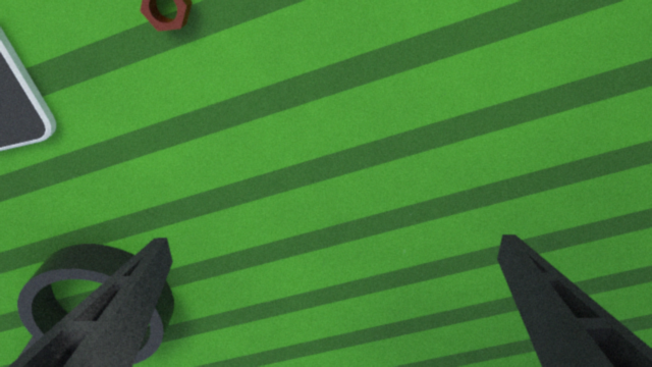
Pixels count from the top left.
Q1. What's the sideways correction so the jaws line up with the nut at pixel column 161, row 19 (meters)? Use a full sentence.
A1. The horizontal offset in the image from the tool tip to the nut at pixel column 161, row 19 is 0.081 meters left.

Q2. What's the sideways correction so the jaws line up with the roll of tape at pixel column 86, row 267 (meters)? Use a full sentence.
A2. The horizontal offset in the image from the tool tip to the roll of tape at pixel column 86, row 267 is 0.149 meters left.

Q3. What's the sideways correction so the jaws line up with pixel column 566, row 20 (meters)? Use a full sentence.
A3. The horizontal offset in the image from the tool tip to pixel column 566, row 20 is 0.113 meters right.

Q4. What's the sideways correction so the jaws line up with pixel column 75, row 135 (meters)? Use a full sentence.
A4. The horizontal offset in the image from the tool tip to pixel column 75, row 135 is 0.143 meters left.

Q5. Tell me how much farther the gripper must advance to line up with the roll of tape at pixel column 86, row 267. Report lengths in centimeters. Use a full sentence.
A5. Only counting the approach direction, the roll of tape at pixel column 86, row 267 is forward of the fingertip plane by 10.2 centimeters.

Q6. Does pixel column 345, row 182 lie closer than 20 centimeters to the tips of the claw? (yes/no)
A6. Yes

